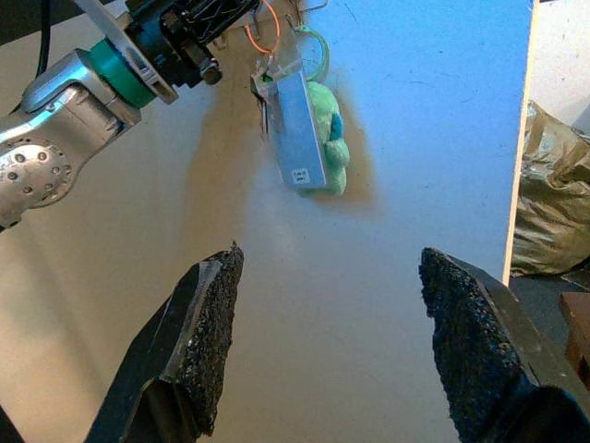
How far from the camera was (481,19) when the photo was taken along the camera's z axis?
23.2cm

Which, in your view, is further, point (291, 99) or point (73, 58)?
point (291, 99)

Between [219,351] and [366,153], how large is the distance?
9.47 inches

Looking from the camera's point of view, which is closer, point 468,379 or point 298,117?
point 468,379

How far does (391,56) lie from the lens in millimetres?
267

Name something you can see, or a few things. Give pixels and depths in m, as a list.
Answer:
- silvery tag [298, 129]: 0.300 m
- turquoise plush [330, 138]: 0.302 m

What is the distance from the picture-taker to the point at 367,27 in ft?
0.883

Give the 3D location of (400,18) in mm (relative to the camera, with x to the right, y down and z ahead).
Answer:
(73, -140, 256)

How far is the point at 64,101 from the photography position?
22.9cm

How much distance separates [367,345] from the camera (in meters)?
0.369

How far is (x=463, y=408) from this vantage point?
0.084 meters

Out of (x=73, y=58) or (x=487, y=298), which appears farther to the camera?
(x=73, y=58)

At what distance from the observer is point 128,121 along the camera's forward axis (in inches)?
10.01

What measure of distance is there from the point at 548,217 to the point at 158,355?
110.1 centimetres

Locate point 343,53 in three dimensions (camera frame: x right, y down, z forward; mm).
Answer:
(37, -129, 284)

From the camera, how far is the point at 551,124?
905 mm

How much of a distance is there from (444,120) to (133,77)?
212 mm

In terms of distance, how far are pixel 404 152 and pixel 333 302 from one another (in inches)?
6.60
